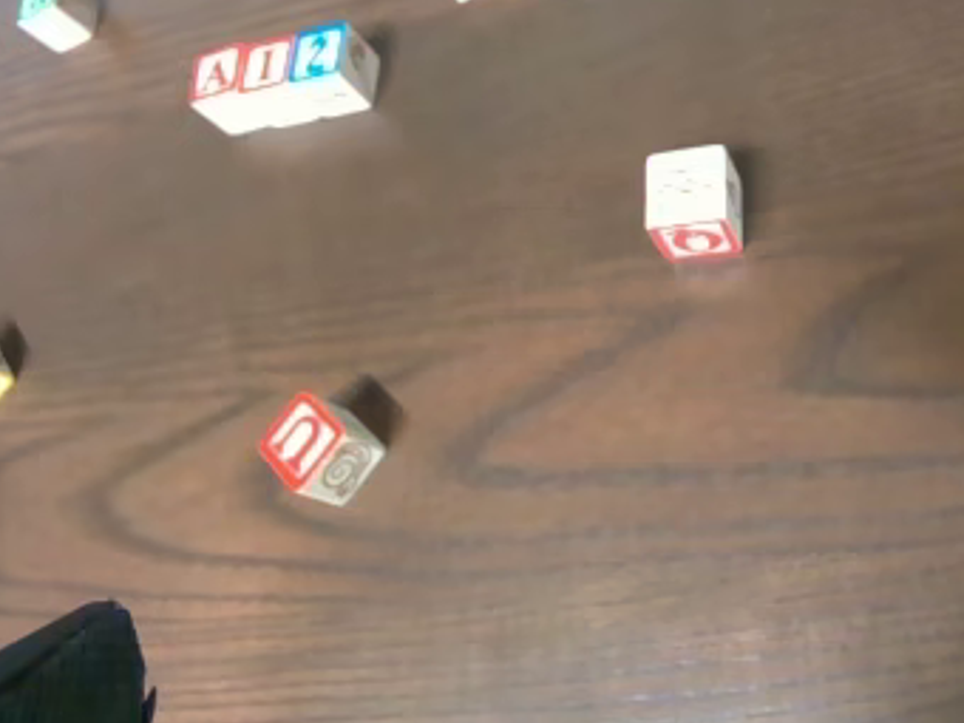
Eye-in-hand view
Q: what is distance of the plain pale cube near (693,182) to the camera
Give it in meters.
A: 0.330 m.
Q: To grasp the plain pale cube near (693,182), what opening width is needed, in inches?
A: My estimate is 1.3 in.
